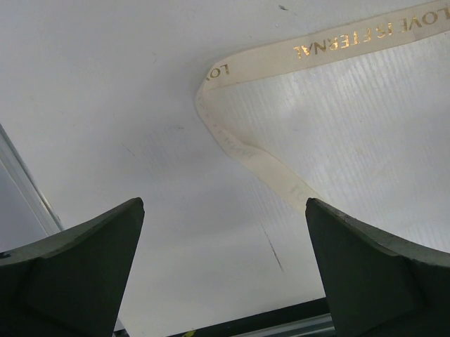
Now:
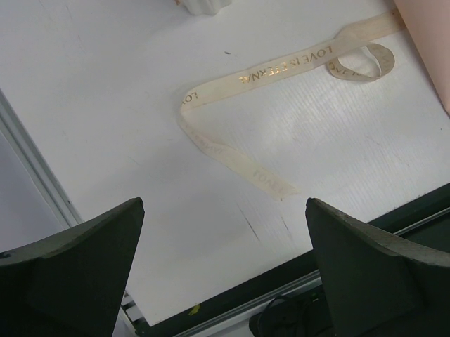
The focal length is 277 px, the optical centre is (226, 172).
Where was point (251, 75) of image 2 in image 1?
[313, 45]
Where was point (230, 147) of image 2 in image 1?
[265, 149]
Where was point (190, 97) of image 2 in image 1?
[217, 71]
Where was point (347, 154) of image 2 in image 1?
[428, 182]
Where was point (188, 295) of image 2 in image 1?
[183, 319]
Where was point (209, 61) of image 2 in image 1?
[253, 16]
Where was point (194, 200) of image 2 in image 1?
[204, 212]
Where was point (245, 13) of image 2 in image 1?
out of view
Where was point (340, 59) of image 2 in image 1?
out of view
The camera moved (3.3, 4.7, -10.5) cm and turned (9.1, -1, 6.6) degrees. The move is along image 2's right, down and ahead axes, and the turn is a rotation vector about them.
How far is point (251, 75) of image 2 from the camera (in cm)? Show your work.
In image 1: (313, 45)
Lens distortion: small
Without the rotation = (313, 45) rotated by (-9.1, 1, -6.6) degrees = (301, 86)
Disparity in x = 301 - 251 = 50 px
Pixels from centre = 301 - 226 = 75 px
Depth = (focal length * move right - pixels from centre * move ahead) / disparity = (277 * 3.3 - 75 * (-10.5)) / 50 = (914.1 - (-787.5)) / 50 = 1701.6 / 50 = 34.0 cm
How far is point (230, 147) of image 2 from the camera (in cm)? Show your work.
In image 1: (265, 149)
Lens distortion: small
Without the rotation = (265, 149) rotated by (-9.1, 1, -6.6) degrees = (269, 188)
Disparity in y = 188 - 147 = 41 px
Pixels from centre = 188 - 172 = 16 px
Depth = (focal length * move down - pixels from centre * move ahead) / disparity = (277 * 4.7 - 16 * (-10.5)) / 41 = (1301.9 - (-168)) / 41 = 1469.9 / 41 = 35.9 cm
